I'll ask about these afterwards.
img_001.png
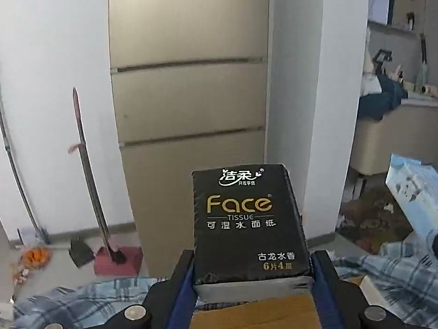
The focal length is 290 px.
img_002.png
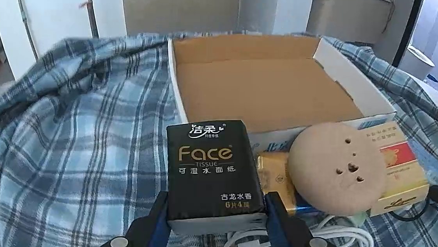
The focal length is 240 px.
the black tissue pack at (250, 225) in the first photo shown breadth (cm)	5
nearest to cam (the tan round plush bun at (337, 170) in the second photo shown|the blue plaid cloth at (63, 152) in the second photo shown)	tan round plush bun
